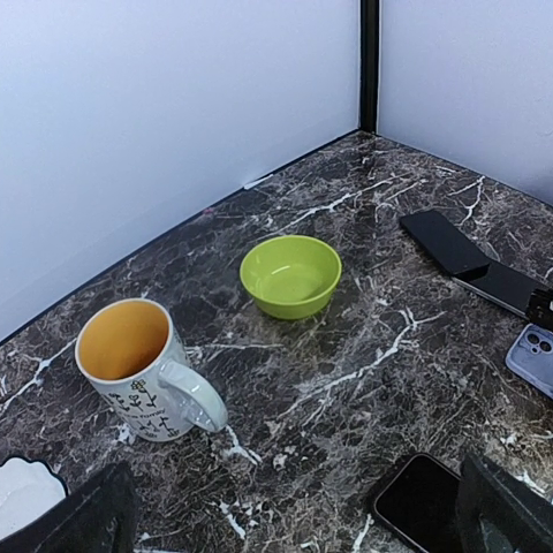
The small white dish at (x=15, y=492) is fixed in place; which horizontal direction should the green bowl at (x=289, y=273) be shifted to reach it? Left.
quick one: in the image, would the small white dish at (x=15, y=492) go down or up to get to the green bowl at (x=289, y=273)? Up.
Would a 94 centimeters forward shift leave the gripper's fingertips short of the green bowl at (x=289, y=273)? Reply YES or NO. NO.
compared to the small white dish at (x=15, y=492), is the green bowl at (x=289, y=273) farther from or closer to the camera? Farther.
